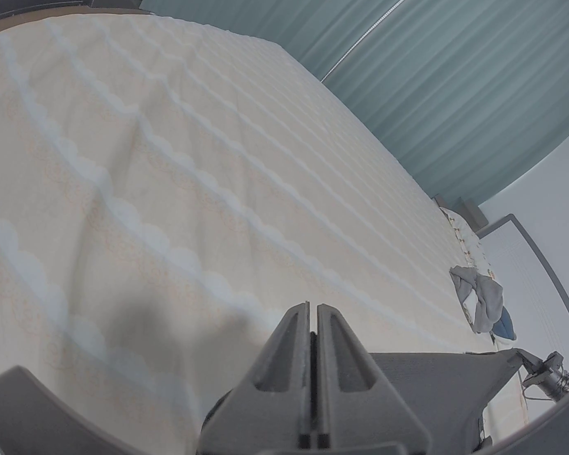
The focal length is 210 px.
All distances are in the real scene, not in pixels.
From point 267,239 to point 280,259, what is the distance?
0.078 ft

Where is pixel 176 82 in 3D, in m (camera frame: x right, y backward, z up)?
(-0.156, -0.240, 0.195)

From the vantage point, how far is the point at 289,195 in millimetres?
273

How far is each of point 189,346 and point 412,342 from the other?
305mm

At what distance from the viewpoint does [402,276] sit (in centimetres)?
35.7

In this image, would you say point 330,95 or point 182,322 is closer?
point 182,322

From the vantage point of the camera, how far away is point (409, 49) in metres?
0.860

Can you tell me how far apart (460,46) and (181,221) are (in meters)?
1.658

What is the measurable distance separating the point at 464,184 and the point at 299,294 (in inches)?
74.36

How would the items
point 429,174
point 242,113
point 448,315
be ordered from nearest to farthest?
1. point 242,113
2. point 448,315
3. point 429,174

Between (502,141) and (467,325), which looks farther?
(502,141)

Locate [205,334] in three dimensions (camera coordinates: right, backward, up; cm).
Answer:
(-5.4, -13.6, -7.3)

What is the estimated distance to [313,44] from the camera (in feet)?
3.310

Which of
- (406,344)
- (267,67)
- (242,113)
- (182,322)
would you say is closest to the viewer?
(182,322)

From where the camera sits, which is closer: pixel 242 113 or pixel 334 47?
pixel 242 113

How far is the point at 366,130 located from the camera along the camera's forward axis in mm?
970

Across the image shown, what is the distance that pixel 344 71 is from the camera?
1.069m

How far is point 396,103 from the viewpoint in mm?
1104

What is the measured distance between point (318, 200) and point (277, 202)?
85 mm

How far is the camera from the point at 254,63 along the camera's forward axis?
473mm

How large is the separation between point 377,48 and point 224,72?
3.815ft

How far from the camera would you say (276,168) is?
0.941ft

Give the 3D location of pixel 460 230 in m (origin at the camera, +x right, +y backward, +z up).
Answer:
(1.146, -1.119, -0.054)
